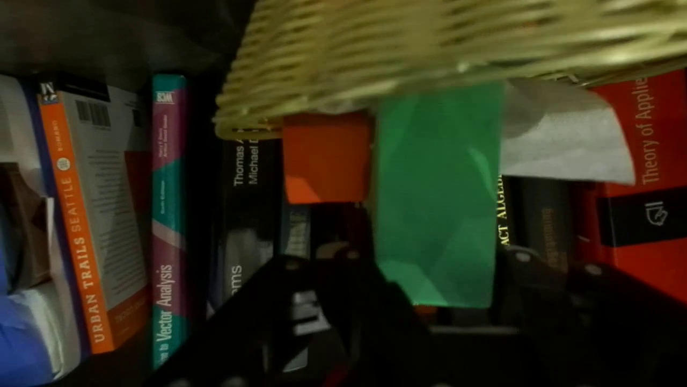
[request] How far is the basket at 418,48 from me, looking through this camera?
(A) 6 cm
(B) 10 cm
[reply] (B)
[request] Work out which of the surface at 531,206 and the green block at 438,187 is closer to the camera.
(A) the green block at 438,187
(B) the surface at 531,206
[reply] (A)
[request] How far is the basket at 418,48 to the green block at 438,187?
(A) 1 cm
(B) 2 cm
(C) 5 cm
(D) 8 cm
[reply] (C)
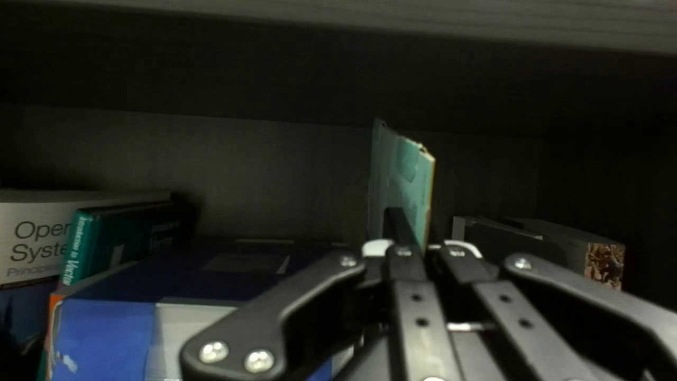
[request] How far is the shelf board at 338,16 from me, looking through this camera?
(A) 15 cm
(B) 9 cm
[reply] (A)
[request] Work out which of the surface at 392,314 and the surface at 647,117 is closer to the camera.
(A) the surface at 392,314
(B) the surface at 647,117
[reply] (A)
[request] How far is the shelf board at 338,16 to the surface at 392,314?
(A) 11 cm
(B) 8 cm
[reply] (A)
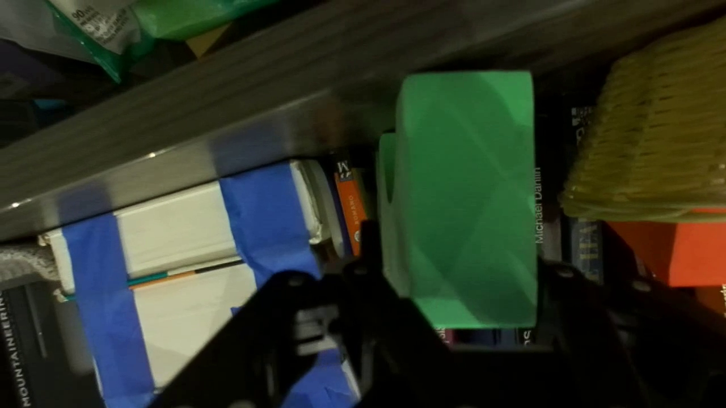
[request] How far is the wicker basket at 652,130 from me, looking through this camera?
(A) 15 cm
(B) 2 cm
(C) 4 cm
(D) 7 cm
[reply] (A)
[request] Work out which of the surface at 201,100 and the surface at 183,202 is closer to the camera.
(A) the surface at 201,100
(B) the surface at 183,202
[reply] (A)
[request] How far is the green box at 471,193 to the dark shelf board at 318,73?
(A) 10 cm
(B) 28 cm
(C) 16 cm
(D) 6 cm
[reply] (D)
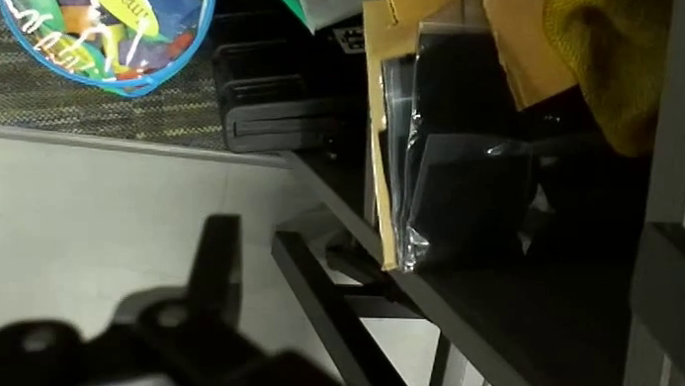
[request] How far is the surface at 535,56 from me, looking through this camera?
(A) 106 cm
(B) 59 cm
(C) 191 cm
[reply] (B)
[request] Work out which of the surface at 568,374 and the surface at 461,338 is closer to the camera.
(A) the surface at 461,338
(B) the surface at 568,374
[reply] (B)
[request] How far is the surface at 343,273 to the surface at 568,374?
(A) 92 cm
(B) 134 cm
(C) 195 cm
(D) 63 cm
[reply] (A)
